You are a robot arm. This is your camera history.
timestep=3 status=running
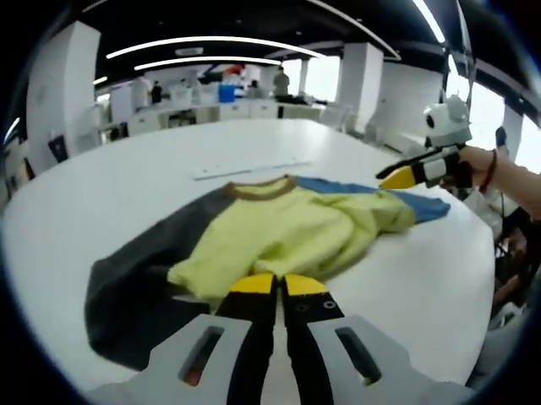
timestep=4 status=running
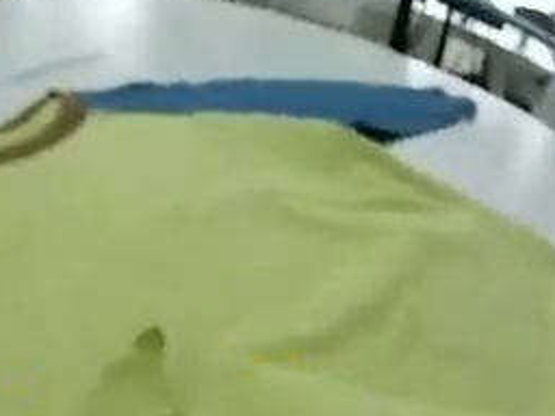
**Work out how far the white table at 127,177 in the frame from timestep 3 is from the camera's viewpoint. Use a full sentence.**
The camera depth at the white table at 127,177 in the frame from timestep 3 is 13.0 inches.

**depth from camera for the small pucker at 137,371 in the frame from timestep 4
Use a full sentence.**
The camera sees the small pucker at 137,371 in the frame from timestep 4 at a depth of 5.7 inches.

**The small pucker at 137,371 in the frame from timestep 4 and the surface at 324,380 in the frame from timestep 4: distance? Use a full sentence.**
Measured in 3D, the distance from the small pucker at 137,371 in the frame from timestep 4 to the surface at 324,380 in the frame from timestep 4 is 2.7 inches.

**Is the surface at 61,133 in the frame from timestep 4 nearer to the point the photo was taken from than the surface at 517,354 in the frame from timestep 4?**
no

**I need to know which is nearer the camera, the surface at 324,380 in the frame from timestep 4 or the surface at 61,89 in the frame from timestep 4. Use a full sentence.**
Out of the surface at 324,380 in the frame from timestep 4 and the surface at 61,89 in the frame from timestep 4, closest to the camera is the surface at 324,380 in the frame from timestep 4.

